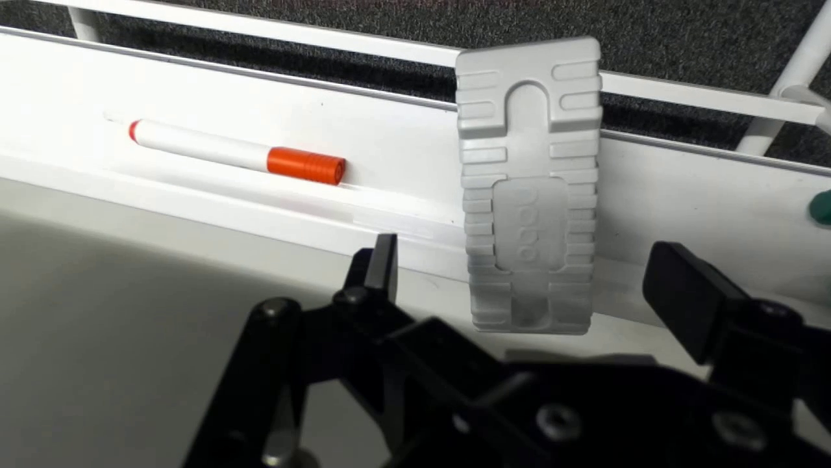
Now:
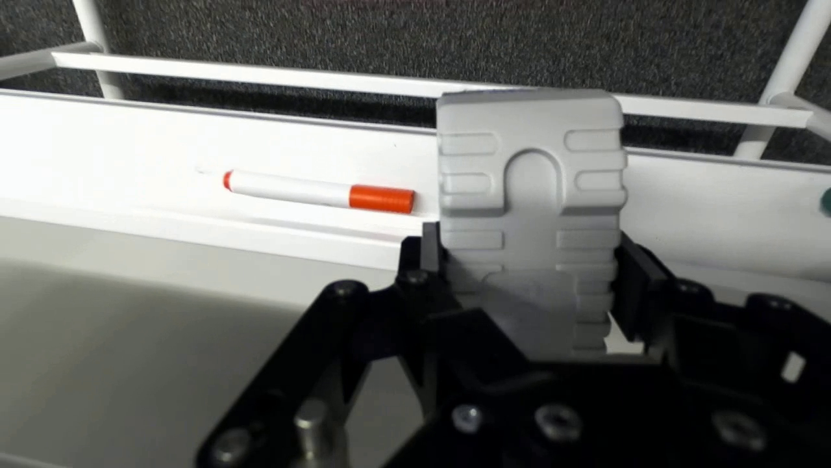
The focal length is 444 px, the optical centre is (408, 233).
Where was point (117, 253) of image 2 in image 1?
[76, 204]
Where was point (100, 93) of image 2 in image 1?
[74, 33]
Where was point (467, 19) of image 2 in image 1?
out of view
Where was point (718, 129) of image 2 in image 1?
[724, 119]
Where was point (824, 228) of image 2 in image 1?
[812, 237]
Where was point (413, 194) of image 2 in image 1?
[342, 162]
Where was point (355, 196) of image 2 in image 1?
[274, 160]
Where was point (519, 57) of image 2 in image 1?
[518, 26]
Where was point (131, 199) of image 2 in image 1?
[35, 145]
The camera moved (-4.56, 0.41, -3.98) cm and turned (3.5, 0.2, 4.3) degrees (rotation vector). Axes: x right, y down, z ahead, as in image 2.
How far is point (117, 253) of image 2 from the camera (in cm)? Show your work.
Same point in image 1: (76, 204)
Lens distortion: small
Corrected for the turn = (76, 204) rotated by (-3.5, -0.2, -4.3) degrees = (73, 256)
Parallax in x = 73 - 117 = -44 px
Pixels from centre = 73 - 408 = -335 px
Depth = (focal length · move right - pixels from centre · move ahead) / parallax = (444 · (-4.56) - (-335) · (-3.98)) / (-44) = (-2024.64 - 1333.3) / (-44) = -3357.94 / (-44) = 76.3 cm
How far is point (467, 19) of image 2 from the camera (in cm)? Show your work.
Same point in image 1: out of view, so can't triangulate
Estimated depth ≈ 84.5 cm
